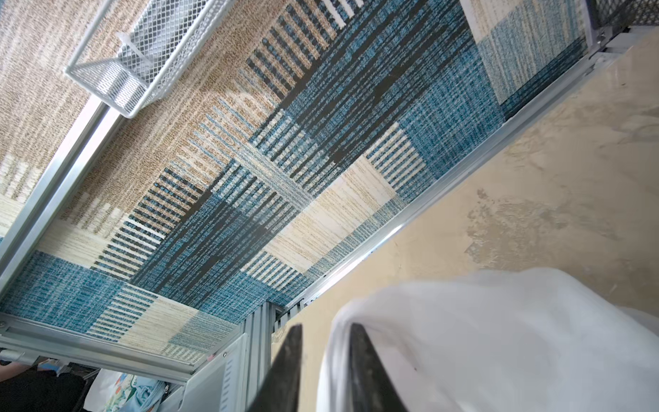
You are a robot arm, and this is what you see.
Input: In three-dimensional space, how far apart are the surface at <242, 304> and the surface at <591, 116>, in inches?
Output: 25.1
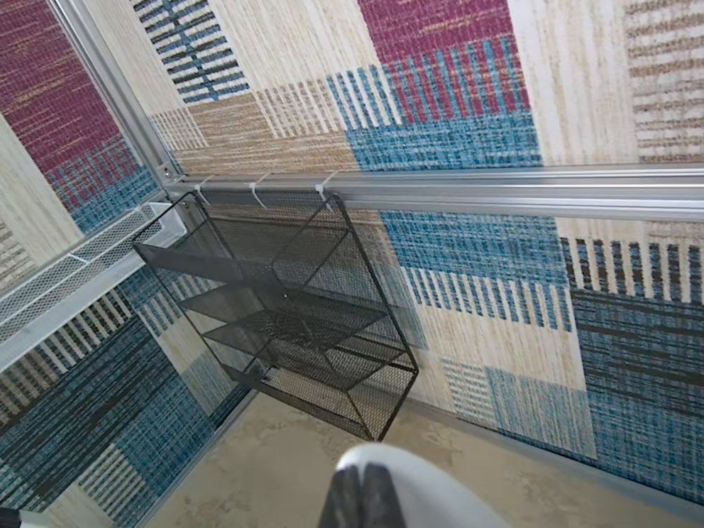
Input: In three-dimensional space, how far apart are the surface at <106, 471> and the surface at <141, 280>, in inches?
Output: 11.7
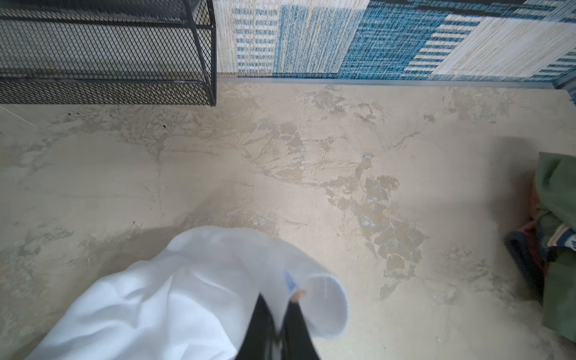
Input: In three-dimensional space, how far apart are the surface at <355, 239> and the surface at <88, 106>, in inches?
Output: 17.9
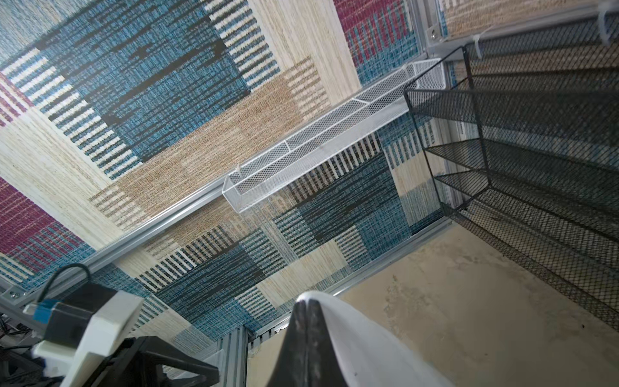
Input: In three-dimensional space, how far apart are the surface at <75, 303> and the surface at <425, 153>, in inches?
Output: 24.1
